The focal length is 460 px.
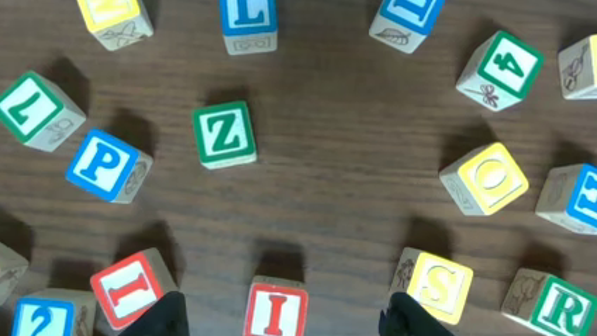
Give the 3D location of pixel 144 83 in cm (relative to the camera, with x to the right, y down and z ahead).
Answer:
(-9.3, -5.1, 27.0)

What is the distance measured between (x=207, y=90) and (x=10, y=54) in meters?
0.12

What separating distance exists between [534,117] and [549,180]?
0.04 metres

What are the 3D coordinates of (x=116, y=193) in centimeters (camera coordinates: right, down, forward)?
(-9.5, 1.3, 23.4)

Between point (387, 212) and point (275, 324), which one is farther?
point (387, 212)

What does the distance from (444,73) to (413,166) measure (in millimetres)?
61

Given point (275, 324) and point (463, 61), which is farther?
point (463, 61)

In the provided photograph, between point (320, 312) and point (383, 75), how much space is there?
0.15 m

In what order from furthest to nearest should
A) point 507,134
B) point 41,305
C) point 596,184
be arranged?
point 507,134
point 596,184
point 41,305

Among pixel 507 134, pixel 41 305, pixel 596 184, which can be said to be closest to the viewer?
pixel 41 305

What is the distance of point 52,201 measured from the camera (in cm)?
26.0

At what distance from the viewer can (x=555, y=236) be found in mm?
276

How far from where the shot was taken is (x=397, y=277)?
261 millimetres

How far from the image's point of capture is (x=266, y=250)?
265 millimetres

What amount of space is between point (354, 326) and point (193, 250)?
10.2cm

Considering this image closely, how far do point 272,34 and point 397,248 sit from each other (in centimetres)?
14.1

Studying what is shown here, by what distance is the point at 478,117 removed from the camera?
28.0 cm

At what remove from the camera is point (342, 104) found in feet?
0.91

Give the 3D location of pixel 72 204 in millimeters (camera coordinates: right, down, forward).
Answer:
(-132, 21, 261)

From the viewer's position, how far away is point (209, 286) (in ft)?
0.86

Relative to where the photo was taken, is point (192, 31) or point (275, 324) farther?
point (192, 31)

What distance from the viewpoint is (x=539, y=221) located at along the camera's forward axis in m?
0.28

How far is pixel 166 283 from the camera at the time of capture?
24.5cm
